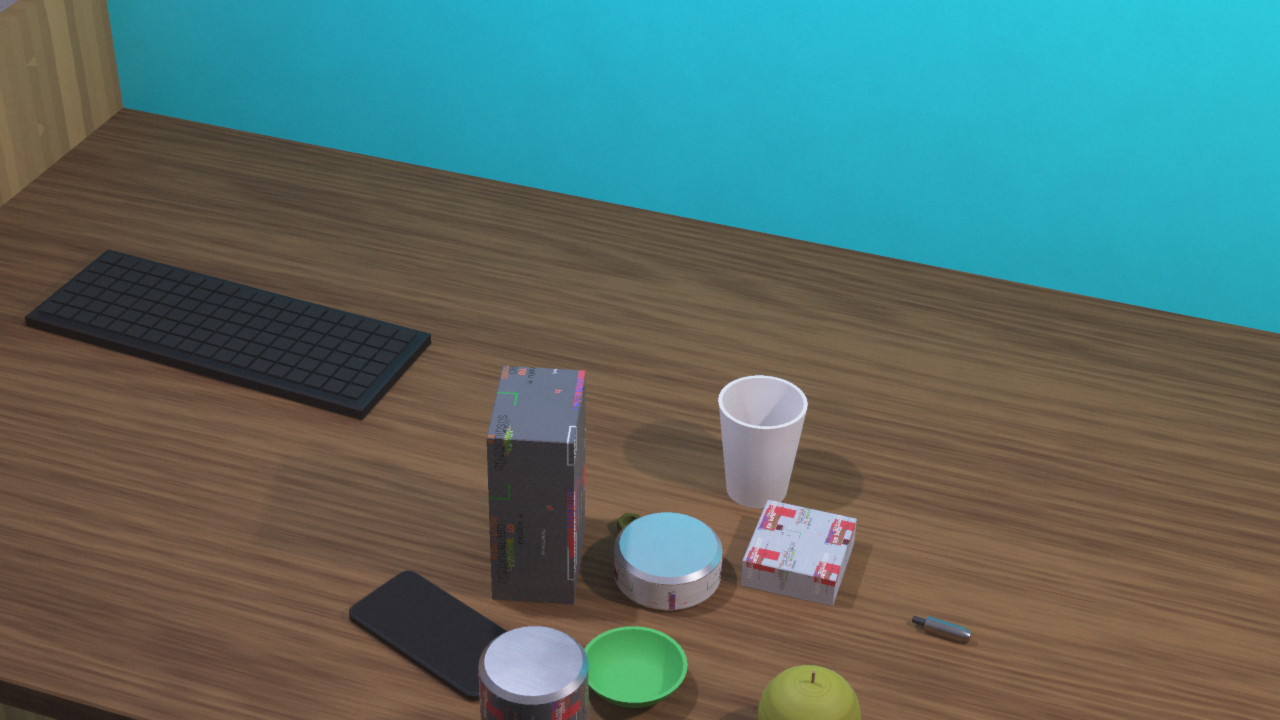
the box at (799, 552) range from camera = 148 cm
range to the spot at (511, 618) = 146 cm
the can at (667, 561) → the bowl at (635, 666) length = 9 cm
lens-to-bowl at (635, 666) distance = 141 cm
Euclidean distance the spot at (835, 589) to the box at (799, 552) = 4 cm
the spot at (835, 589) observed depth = 147 cm
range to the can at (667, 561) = 146 cm
